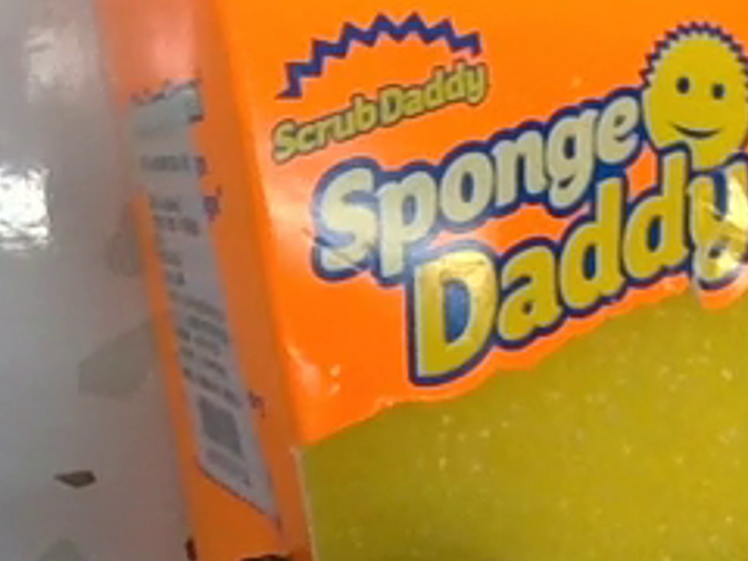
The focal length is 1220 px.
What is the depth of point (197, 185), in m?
0.138
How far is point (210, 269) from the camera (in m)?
0.142
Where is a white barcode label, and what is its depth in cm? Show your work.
Pixel: (160, 126)
Opposite edges: (161, 95), (232, 491)
Size in the image = sqrt((232 - 161)**2 + (491 - 95)**2) = 402 px
Actual size ~ 5.0 cm
Depth = focal length * actual size / size in the image = 1220 * 5.0 / 402 = 15.2 cm
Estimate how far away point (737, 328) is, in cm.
14.9
